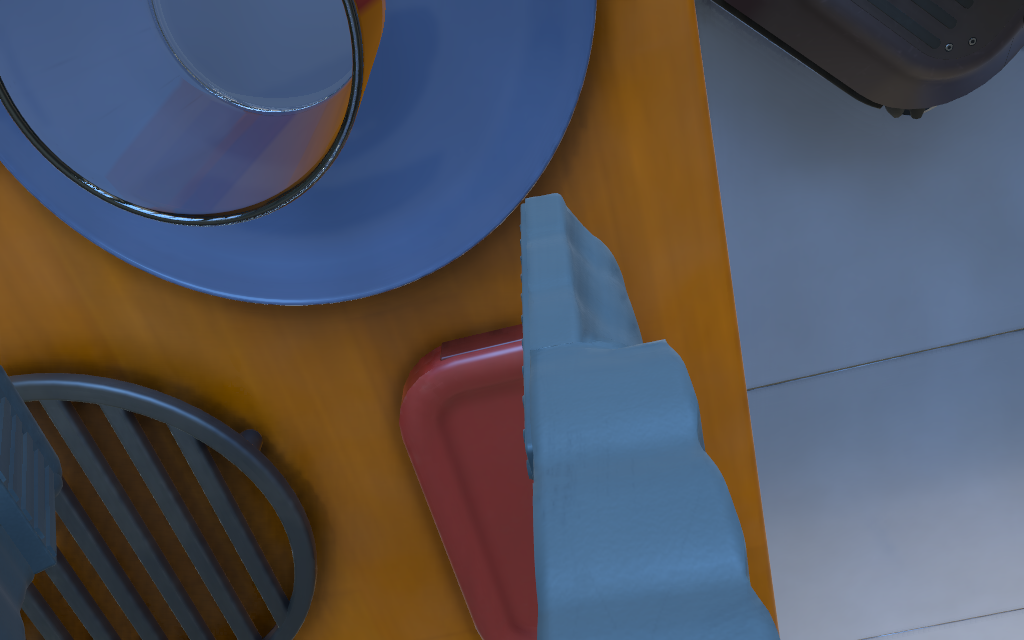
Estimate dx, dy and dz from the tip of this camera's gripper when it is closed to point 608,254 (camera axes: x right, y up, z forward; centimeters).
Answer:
(1.6, 0.2, -1.8)

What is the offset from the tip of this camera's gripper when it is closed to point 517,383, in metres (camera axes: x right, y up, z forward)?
(-0.003, -0.036, 0.120)

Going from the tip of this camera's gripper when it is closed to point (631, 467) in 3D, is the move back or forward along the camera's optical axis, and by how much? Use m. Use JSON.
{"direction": "back", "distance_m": 0.098}

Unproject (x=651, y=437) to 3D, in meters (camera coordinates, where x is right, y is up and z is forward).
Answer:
(0.017, -0.014, 0.100)

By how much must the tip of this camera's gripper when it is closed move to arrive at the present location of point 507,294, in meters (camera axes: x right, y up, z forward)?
(-0.007, -0.002, 0.117)

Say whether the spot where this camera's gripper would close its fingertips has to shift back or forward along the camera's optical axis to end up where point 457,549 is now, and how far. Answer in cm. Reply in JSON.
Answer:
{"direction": "forward", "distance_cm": 15.4}

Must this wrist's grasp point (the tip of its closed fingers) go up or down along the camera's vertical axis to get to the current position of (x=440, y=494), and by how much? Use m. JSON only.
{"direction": "down", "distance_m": 0.083}

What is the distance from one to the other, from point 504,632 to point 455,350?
0.477 ft

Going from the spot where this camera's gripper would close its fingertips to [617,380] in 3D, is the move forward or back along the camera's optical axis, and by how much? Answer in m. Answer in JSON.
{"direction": "back", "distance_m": 0.083}

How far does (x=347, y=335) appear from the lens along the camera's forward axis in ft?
1.04

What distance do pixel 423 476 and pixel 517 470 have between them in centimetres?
3.8

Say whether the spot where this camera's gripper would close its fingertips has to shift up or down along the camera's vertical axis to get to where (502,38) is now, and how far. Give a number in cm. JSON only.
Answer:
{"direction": "up", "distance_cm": 7.7}

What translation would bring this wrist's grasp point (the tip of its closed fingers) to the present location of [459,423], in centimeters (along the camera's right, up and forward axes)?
(-2.5, -5.3, 12.8)

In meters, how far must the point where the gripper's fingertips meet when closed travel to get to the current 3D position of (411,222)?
0.10

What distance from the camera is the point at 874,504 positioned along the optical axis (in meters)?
1.35

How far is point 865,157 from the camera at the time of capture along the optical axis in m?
1.07

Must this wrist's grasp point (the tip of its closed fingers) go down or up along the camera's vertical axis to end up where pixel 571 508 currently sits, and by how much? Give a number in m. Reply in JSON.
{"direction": "down", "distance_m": 0.033}

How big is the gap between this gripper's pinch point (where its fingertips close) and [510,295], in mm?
117

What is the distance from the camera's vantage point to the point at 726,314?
1.040ft

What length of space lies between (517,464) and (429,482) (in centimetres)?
3.6
